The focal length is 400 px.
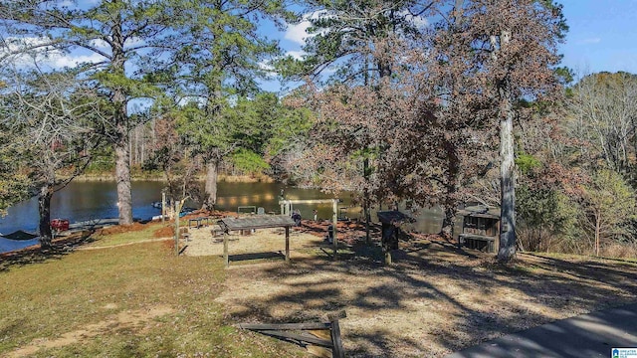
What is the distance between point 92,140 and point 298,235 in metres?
11.4

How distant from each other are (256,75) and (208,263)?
13.5m

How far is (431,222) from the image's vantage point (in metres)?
33.0

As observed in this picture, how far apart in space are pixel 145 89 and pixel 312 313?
46.3ft

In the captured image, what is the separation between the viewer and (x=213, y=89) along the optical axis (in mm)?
22609

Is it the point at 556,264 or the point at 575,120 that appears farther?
the point at 575,120

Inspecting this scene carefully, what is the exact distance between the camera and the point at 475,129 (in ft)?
44.5

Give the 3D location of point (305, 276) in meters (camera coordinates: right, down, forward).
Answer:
(-0.41, 3.00, 12.27)

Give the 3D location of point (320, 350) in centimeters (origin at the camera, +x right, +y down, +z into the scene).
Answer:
(4, 295, 688)

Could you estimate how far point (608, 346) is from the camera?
6.94 metres

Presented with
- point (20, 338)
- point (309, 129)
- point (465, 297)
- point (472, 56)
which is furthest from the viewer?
point (309, 129)

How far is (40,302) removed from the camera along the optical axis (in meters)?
9.90

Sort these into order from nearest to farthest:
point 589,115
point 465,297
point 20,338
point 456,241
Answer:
point 20,338
point 465,297
point 456,241
point 589,115

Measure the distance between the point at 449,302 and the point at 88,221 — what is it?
87.9ft

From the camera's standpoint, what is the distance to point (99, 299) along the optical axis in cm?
1009

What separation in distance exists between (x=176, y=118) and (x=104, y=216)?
658 inches

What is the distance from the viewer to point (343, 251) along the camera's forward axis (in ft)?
53.3

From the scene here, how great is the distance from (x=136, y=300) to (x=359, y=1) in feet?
49.4

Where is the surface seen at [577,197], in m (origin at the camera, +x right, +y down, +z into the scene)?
(10.44, 0.74, 16.16)

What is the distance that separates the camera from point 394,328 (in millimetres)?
8141

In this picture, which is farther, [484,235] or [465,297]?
[484,235]

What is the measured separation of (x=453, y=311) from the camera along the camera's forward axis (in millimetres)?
9047

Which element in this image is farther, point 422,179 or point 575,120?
point 575,120
